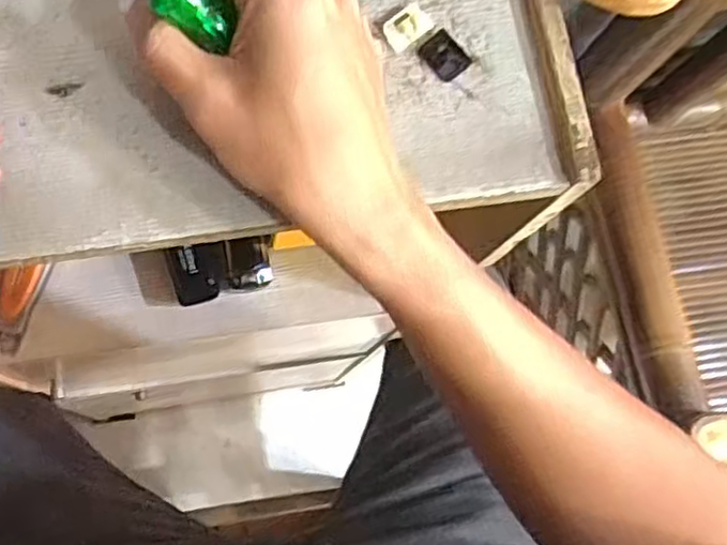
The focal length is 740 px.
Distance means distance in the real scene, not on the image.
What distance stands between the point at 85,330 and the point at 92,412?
1.978ft

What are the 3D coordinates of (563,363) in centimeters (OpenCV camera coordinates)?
(8.7, 4.1, 35.0)

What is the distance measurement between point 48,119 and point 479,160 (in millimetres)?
207

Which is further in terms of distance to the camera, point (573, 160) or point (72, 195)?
point (573, 160)

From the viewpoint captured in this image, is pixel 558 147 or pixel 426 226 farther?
pixel 558 147

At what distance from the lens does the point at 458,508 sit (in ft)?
1.956

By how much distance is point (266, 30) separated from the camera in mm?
281

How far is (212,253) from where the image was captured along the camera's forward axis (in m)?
0.588

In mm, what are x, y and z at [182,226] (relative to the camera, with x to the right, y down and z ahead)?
(-85, -22, 336)

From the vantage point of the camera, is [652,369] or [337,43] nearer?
[337,43]

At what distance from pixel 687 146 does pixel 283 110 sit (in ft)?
3.096

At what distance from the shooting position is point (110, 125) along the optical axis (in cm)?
34.0

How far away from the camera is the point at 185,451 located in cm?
116.6

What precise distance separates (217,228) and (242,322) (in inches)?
11.15

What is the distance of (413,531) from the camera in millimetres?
605

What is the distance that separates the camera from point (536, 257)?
1128 mm

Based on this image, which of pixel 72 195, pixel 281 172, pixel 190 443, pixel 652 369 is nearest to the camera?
pixel 281 172

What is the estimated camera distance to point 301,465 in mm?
1175

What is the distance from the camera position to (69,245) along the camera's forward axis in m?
0.325

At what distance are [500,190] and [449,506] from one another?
1.072 ft

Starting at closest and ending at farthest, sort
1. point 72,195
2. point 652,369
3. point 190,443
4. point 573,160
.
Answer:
1. point 72,195
2. point 573,160
3. point 652,369
4. point 190,443

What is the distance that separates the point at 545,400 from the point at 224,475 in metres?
0.928

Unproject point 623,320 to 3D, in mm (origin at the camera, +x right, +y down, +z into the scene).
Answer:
(294, 58, 921)
